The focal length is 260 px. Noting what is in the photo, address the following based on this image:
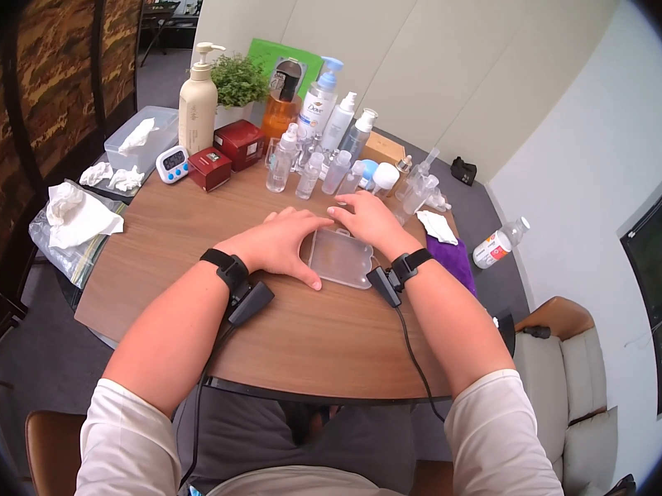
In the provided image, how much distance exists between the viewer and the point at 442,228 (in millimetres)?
589

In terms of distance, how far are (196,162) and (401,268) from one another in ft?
1.273

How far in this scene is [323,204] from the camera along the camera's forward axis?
51.1 cm

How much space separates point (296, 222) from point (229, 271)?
128 mm

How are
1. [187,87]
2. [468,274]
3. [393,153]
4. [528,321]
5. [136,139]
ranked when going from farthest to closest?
[528,321] → [393,153] → [468,274] → [136,139] → [187,87]

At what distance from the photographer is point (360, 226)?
41.5cm

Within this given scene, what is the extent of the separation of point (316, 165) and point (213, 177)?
0.186 metres

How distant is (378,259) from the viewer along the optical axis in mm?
449

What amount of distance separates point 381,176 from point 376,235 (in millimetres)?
156

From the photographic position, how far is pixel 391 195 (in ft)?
2.004

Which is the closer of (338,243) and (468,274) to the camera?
(338,243)

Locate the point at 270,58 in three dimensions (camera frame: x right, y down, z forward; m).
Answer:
(-0.542, -1.683, 1.760)

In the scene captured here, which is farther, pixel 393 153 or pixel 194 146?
pixel 393 153

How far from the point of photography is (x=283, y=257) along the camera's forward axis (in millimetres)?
340

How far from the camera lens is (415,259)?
35.2 cm

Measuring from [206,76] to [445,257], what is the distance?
609 mm

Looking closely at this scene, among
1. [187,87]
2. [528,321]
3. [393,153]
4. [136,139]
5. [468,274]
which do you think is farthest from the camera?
[528,321]

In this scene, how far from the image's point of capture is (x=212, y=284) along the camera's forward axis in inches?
10.51

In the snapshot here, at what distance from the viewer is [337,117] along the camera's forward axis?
1.616ft

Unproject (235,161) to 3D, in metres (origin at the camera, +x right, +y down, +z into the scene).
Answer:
(-0.183, -0.167, 0.449)

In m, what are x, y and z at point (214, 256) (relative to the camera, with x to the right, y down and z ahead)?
(-0.144, 0.011, 0.292)

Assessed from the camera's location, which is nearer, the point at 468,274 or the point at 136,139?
the point at 136,139

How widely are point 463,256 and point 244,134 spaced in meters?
0.604
